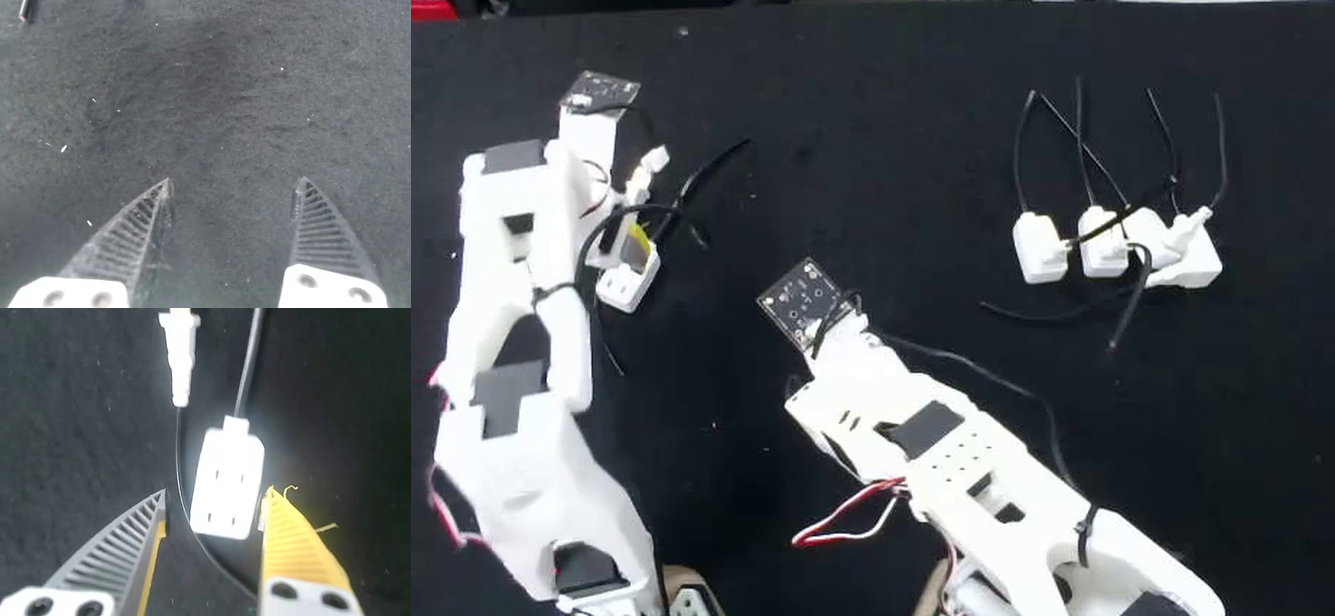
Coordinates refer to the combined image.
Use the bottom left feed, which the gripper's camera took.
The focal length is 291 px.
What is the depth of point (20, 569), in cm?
17.0
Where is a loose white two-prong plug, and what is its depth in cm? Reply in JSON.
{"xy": [180, 353], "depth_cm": 12.1}
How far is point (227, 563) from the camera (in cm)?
16.3
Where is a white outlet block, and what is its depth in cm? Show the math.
Location: (228, 484)
Endpoints: (219, 536), (238, 418)
Span in the image = √((238 − 219)² + (536 − 418)²) = 120 px
Actual span ≈ 5.6 cm
Depth = focal length × actual span / span in the image = 291 × 5.6 / 120 = 13.6 cm
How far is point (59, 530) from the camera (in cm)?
16.1
